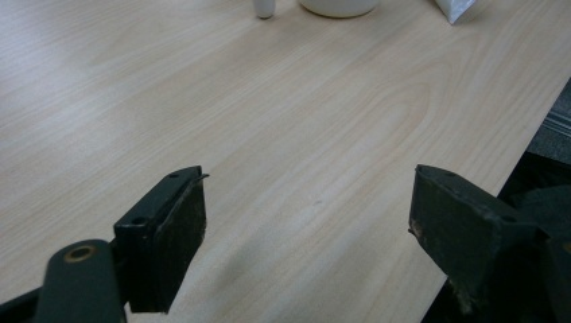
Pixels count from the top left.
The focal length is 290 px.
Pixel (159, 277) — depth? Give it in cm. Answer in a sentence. Pixel (159, 277) is at a depth of 6.7 cm.
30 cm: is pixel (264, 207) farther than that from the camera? No.
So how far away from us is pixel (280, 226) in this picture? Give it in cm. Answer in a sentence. The estimated depth of pixel (280, 226) from the camera is 12.9 cm.
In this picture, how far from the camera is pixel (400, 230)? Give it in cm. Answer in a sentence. Pixel (400, 230) is at a depth of 12.7 cm.
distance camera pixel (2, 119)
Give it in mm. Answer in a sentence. Looking through the camera, pixel (2, 119) is about 172 mm away.
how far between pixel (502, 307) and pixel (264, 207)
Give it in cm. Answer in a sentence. The 3D distance between pixel (502, 307) and pixel (264, 207) comes to 9.1 cm.
